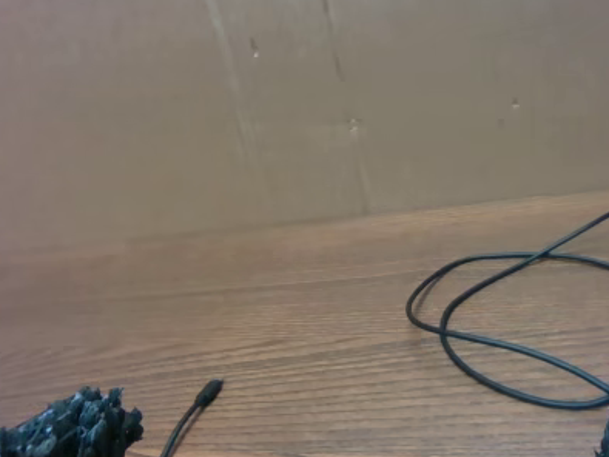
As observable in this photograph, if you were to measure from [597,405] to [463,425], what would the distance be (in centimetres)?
8.3

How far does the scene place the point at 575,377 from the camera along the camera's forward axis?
0.310 m

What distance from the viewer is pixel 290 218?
690 millimetres

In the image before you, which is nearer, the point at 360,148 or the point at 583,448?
the point at 583,448

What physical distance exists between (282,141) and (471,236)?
10.54 inches

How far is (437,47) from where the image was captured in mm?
537

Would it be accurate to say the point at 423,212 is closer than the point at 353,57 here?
No

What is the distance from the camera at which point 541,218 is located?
1.684 ft

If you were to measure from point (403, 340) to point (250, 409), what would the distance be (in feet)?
0.421

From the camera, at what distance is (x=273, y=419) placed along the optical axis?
0.360m

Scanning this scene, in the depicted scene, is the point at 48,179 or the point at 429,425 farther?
the point at 48,179

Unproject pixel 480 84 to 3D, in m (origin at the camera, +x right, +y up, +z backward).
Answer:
(0.195, 0.160, -0.537)

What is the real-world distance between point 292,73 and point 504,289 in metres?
0.355

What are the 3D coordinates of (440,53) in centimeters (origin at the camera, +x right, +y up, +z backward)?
(15.0, 19.3, -53.9)

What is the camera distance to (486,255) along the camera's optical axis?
0.478m

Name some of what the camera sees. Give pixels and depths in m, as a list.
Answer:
- brown cardboard wall (339, 84): 0.591 m

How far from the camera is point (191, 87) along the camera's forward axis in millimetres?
655

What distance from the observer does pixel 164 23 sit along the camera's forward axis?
0.632 meters
